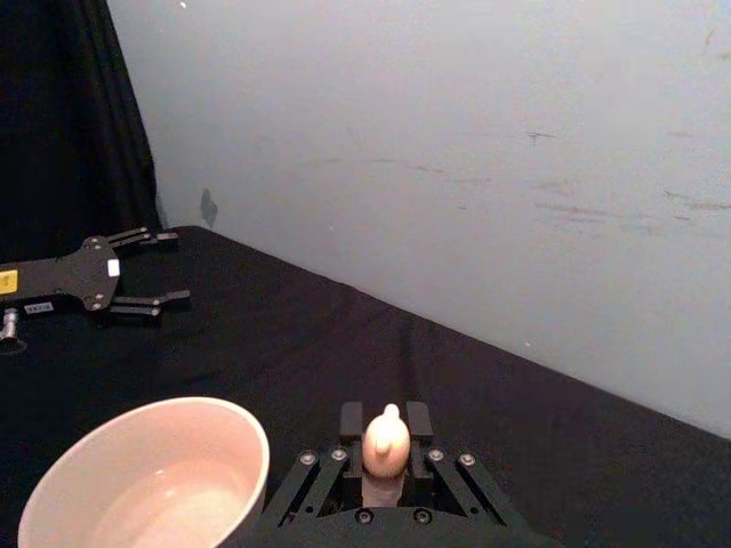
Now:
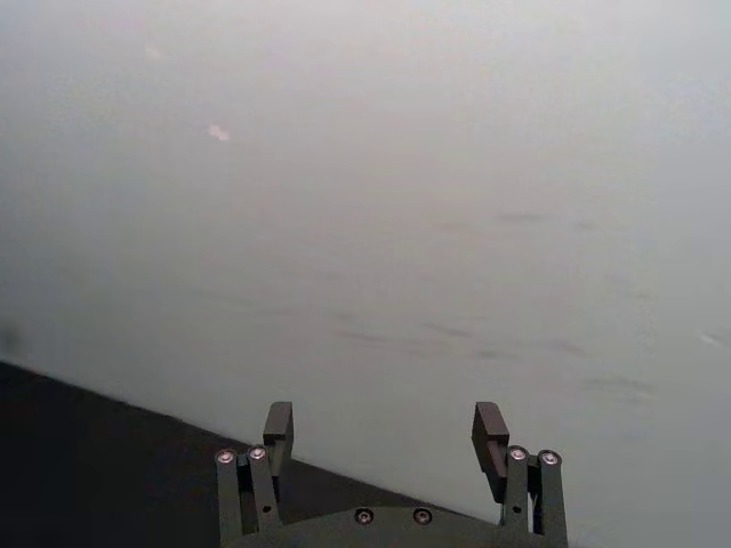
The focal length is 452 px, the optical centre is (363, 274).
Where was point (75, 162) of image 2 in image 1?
[258, 24]
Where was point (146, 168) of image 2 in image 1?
[328, 21]
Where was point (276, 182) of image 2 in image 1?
[478, 19]
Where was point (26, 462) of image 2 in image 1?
[229, 308]
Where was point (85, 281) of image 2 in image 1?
[267, 150]
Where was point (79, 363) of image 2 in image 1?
[262, 231]
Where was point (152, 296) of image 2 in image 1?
[330, 164]
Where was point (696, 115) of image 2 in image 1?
out of view
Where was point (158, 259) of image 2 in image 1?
[337, 124]
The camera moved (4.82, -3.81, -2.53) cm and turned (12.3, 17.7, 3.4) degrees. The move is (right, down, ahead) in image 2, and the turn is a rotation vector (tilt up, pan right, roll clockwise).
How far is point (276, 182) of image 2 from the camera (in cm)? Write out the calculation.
Same point in image 1: (478, 19)
Lens distortion: small
Corrected for the turn = (478, 19) rotated by (-12.3, -17.7, -3.4) degrees = (321, 138)
Disparity in x = 321 - 276 = 45 px
Pixels from centre = 321 - 363 = -42 px
Depth = (focal length · move right - pixels from centre · move ahead) / disparity = (452 · 4.82 - (-42) · (-2.53)) / 45 = (2178.64 - 106.26) / 45 = 2072.38 / 45 = 46.1 cm
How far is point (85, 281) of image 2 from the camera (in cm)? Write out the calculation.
Same point in image 1: (267, 150)
Lens distortion: small
Corrected for the turn = (267, 150) rotated by (-12.3, -17.7, -3.4) degrees = (106, 253)
Disparity in y = 253 - 281 = -28 px
Pixels from centre = 253 - 274 = -21 px
Depth = (focal length · move down - pixels from centre · move ahead) / disparity = (452 · (-3.81) - (-21) · (-2.53)) / (-28) = (-1722.12 - 53.13) / (-28) = -1775.25 / (-28) = 63.4 cm
